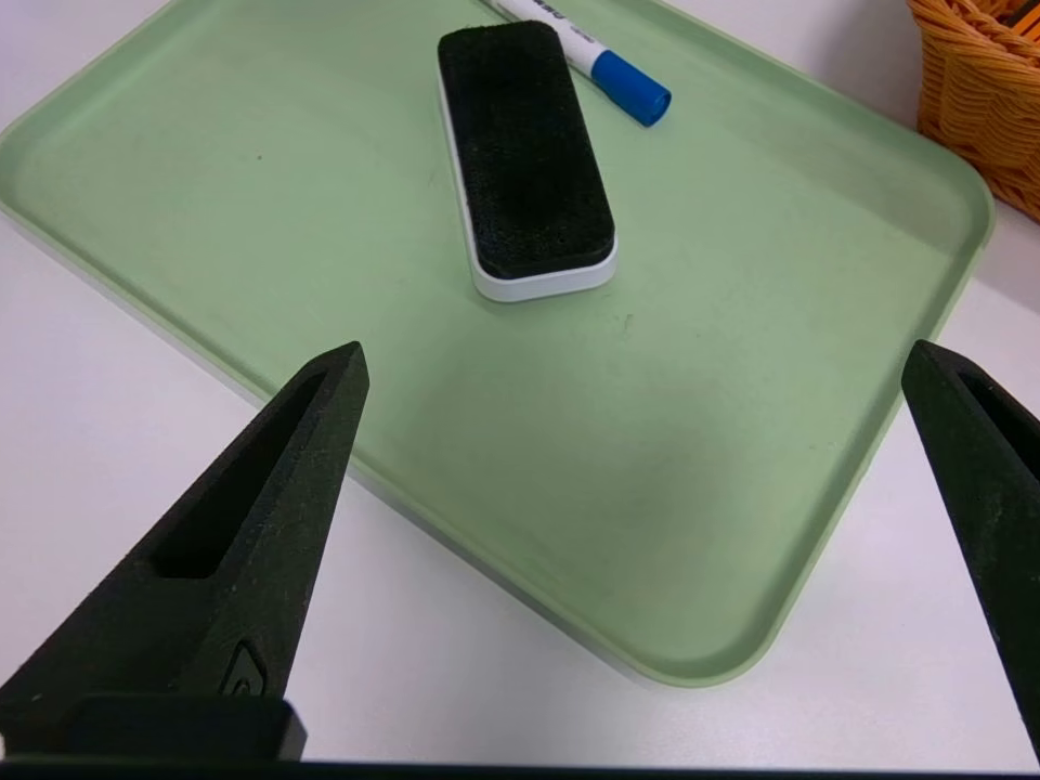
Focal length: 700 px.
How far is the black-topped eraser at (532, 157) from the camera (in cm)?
28.3
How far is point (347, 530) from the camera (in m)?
0.26
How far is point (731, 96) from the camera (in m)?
0.34
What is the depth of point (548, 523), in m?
0.26
